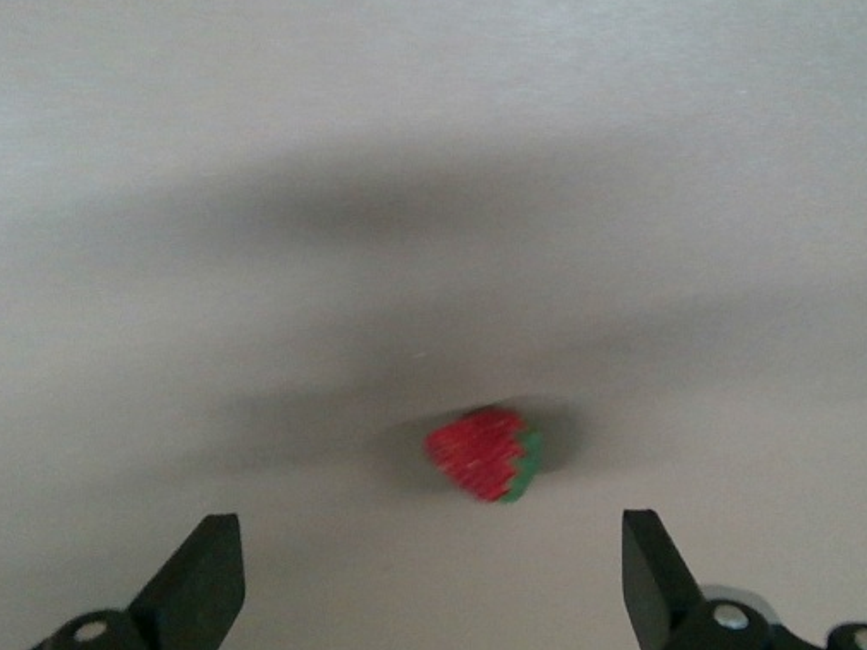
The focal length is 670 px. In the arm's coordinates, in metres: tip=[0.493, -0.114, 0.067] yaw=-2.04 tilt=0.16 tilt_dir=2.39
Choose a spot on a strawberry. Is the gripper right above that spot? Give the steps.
Strawberry: at (490, 446)
Spot straight below the gripper: (453, 401)
Error right in the picture: about 0.013 m
Error up in the picture: about -0.011 m
Picture right, in the arm's axes = (cos(yaw), sin(yaw)) = (cos(-2.04), sin(-2.04)) = (-0.452, -0.892)
Picture up, in the arm's axes = (-sin(yaw), cos(yaw)) = (0.892, -0.452)
Move = error right * picture right + error up * picture up = 0.013 * (-0.452, -0.892) + (-0.011) * (0.892, -0.452) = (-0.016, -0.007) m
Target = tip + move = (0.493, -0.114) + (-0.016, -0.007) = (0.477, -0.121) m
Distance to move = sqrt((-0.016)^2 + (-0.007)^2) = 0.017 m
Lined up (within 0.02 m)? 0.017 < 0.02, so yes
